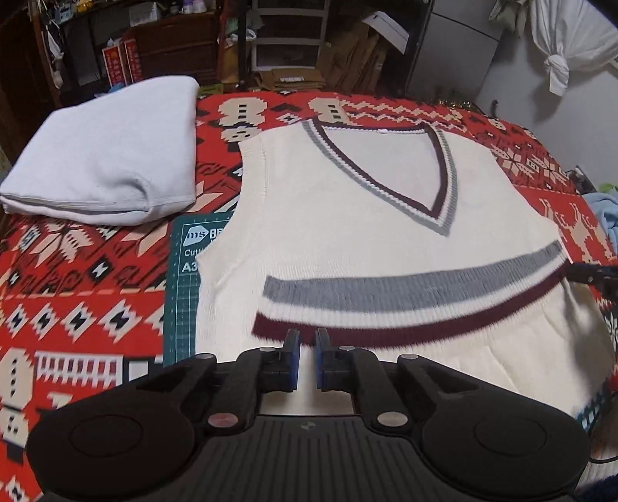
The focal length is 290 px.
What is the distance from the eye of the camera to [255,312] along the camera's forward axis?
18.7 cm

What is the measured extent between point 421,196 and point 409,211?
0.033 m

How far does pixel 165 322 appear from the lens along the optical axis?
0.615 ft

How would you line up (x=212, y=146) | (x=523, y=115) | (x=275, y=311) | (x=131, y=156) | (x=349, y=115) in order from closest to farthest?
(x=275, y=311) → (x=131, y=156) → (x=212, y=146) → (x=349, y=115) → (x=523, y=115)

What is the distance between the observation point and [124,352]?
0.173 meters

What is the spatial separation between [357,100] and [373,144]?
0.458 feet

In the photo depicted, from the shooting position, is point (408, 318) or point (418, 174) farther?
point (418, 174)

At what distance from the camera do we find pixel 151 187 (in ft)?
0.701

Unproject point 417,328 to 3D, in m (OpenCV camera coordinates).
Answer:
(0.077, 0.042, 0.194)

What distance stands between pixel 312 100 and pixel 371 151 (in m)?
0.149

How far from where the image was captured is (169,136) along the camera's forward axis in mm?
256

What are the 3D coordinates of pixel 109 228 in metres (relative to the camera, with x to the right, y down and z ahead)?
(-0.191, -0.041, 0.224)

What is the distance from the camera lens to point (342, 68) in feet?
4.365

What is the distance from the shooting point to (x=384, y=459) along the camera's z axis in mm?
48

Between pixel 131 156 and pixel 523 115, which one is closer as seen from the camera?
pixel 131 156

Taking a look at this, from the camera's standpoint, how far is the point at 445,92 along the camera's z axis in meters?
1.365

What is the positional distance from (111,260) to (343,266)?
0.654ft

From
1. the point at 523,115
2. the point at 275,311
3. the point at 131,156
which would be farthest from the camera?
the point at 523,115

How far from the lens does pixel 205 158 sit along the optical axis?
284 mm

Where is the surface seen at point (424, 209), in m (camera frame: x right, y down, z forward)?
(0.114, -0.060, 0.266)

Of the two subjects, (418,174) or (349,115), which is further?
(349,115)

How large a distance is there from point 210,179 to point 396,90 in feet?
5.348

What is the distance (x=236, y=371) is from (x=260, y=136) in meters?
0.281
